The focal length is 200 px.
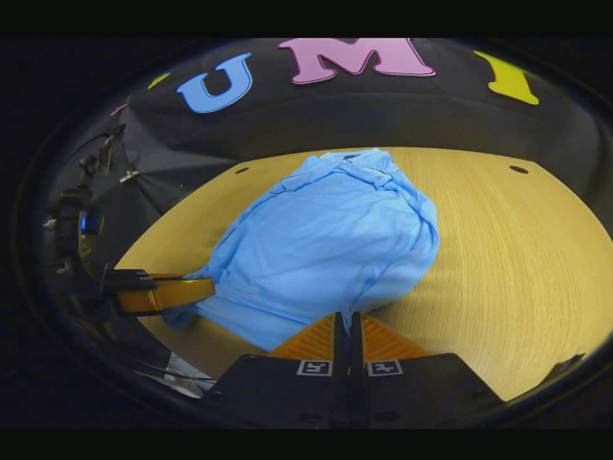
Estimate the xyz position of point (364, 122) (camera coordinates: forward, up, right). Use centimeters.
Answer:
(48.5, 38.2, 15.5)

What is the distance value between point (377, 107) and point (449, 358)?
609 mm

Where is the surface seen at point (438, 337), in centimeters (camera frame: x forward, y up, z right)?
(11.4, -10.9, 11.3)

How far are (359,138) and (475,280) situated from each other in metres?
0.58

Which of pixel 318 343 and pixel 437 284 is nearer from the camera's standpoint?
pixel 318 343

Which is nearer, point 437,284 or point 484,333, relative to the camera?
point 484,333

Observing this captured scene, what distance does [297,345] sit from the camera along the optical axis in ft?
0.30

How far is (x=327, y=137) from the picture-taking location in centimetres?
58.7

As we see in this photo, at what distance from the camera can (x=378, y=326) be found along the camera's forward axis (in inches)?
4.34

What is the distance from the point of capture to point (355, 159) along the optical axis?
455 mm

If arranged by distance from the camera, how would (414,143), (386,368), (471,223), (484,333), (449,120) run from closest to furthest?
(386,368)
(484,333)
(471,223)
(449,120)
(414,143)

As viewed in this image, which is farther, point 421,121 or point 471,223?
point 421,121

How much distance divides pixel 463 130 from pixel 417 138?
0.17m

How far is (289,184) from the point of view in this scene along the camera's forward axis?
41.3cm

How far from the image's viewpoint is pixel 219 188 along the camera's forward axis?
2.116ft

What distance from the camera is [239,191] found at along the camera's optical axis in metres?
0.53

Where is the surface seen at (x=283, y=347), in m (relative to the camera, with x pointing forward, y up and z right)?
(0.091, -0.075, -0.017)

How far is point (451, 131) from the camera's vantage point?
36.8 centimetres

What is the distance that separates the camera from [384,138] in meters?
0.51

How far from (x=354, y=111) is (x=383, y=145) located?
0.563 feet

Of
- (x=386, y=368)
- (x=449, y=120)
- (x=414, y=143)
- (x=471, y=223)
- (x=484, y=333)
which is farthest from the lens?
(x=414, y=143)

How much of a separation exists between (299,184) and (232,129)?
0.52 metres

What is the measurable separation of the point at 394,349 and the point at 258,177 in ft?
1.93
